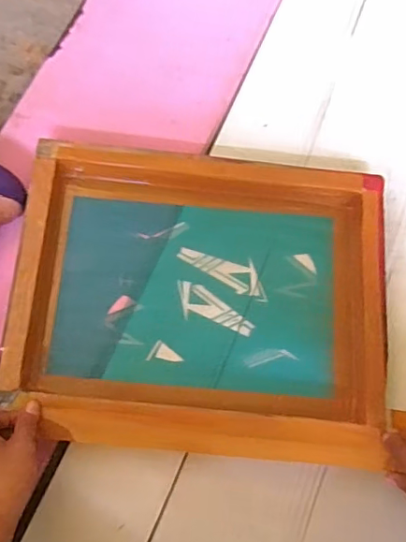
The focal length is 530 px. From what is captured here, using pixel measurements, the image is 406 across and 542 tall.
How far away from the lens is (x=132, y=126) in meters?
0.781

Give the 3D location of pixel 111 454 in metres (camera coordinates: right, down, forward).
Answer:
(-0.106, 0.215, 0.606)

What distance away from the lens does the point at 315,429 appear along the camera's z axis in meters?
0.612

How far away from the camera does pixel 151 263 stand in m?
0.696

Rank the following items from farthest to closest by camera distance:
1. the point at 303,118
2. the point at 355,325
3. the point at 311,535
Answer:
1. the point at 303,118
2. the point at 355,325
3. the point at 311,535

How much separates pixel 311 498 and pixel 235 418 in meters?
0.124

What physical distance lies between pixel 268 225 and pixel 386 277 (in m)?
0.168

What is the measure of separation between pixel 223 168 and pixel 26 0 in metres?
0.420

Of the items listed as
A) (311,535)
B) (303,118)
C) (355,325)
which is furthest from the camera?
(303,118)

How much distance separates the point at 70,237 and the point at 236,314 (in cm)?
23.8

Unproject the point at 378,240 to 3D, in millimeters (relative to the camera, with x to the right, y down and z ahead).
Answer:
(220, -36, 677)

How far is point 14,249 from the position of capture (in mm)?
661

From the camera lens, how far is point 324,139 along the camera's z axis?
2.523 feet

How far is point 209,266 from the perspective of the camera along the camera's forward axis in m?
0.698

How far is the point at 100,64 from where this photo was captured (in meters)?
0.800

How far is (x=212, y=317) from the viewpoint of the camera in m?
0.672

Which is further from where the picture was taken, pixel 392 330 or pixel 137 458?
pixel 392 330

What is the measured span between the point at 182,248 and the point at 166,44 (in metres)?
0.322

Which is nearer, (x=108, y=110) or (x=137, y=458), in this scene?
(x=137, y=458)

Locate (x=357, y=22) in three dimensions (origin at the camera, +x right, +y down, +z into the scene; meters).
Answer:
(0.232, -0.368, 0.837)

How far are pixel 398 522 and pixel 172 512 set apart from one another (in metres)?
0.255

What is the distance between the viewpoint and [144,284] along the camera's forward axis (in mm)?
686
